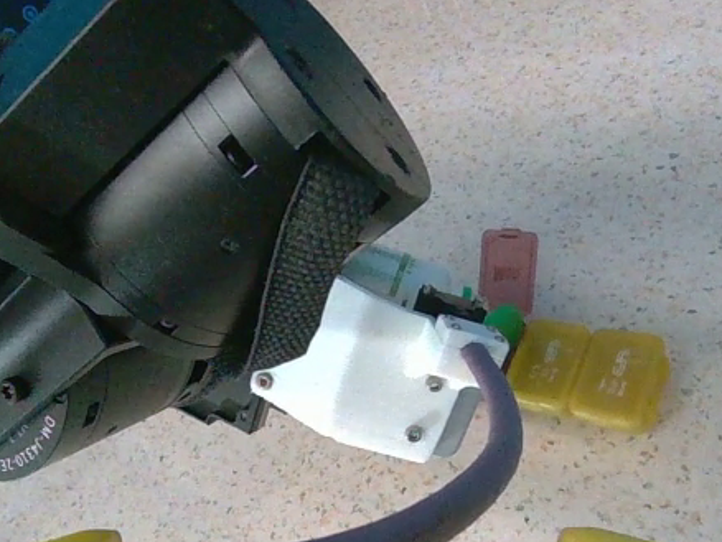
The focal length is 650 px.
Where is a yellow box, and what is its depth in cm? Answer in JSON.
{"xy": [625, 373], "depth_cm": 25.5}
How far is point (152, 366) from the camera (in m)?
0.159
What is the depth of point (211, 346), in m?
0.141
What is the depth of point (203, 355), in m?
0.143
